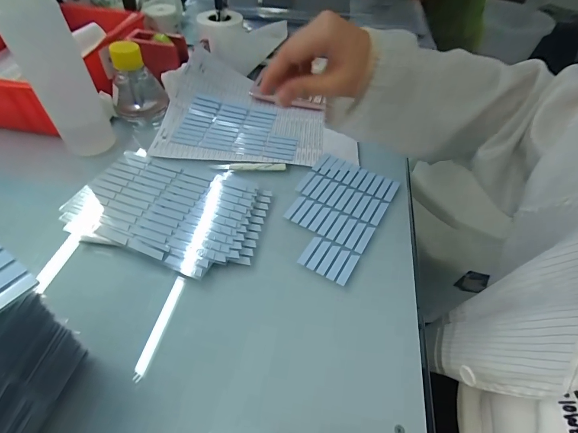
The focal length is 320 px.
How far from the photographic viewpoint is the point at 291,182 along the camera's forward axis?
1.382ft

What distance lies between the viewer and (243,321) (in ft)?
1.055

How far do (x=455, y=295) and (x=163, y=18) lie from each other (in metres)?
0.931

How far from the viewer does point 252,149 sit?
18.20 inches

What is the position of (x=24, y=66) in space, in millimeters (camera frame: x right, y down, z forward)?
(-295, -168, 360)

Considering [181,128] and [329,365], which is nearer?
[329,365]

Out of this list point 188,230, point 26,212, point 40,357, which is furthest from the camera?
point 26,212

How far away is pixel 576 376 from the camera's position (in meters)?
0.190

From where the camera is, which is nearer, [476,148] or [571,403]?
[571,403]

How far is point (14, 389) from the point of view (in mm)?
212

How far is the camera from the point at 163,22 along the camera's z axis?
0.626 metres

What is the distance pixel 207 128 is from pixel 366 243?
30.0 cm

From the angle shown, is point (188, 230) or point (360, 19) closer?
point (188, 230)

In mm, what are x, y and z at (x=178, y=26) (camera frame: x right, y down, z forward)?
(-223, -385, 653)

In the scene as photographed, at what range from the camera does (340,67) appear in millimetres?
286

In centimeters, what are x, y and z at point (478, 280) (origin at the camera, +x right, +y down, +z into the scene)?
(47.3, 16.0, 80.5)

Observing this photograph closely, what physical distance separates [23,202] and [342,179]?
1.360ft

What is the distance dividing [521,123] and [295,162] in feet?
0.866

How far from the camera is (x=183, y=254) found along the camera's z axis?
33.3 centimetres

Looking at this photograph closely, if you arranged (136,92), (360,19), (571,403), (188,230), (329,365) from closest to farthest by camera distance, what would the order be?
1. (571,403)
2. (329,365)
3. (188,230)
4. (136,92)
5. (360,19)

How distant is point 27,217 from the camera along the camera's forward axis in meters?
0.414

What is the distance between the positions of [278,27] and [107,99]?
12.89 inches

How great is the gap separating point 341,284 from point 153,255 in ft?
0.640
